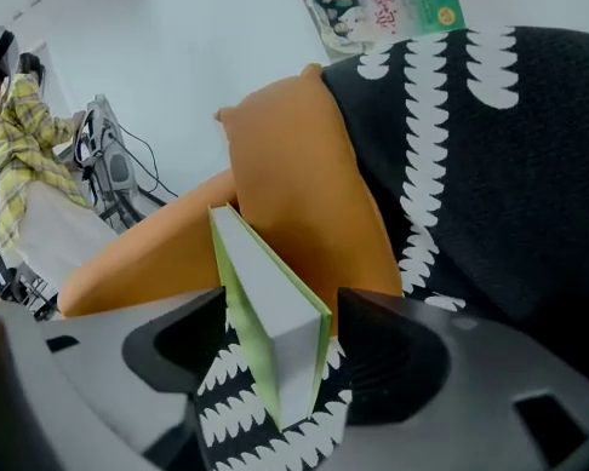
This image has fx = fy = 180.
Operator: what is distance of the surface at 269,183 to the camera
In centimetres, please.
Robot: 19 cm
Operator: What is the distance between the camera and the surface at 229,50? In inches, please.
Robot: 15 in
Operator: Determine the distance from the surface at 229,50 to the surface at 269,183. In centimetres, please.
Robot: 60 cm
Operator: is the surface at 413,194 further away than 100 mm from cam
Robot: yep
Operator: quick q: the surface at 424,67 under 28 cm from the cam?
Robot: yep
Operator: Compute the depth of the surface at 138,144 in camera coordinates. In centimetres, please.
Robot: 127 cm
